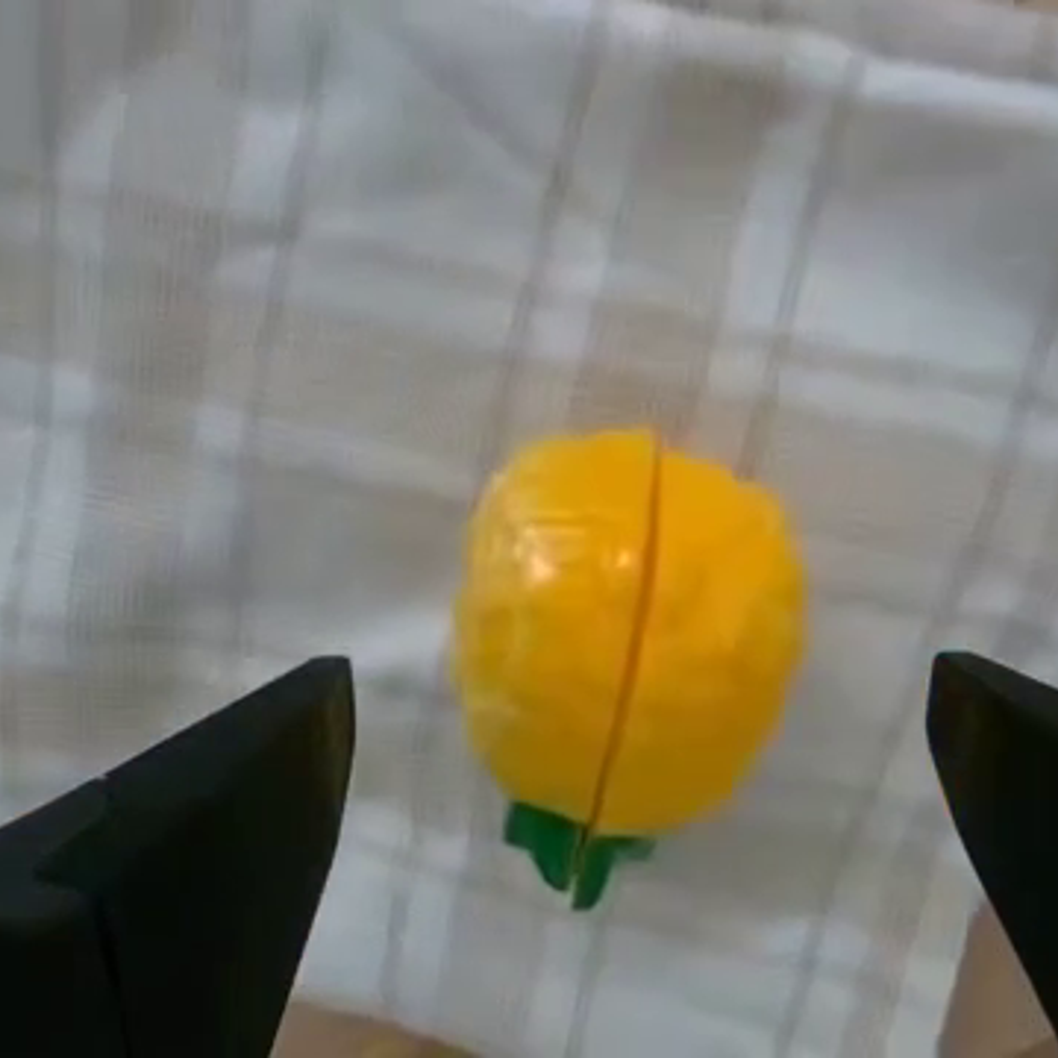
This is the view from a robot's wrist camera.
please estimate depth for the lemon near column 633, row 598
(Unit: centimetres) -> 11.0 cm
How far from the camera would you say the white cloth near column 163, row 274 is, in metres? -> 0.148 m
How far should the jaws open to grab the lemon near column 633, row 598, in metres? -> 0.043 m
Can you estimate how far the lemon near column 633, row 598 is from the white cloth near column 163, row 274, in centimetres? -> 9.3 cm
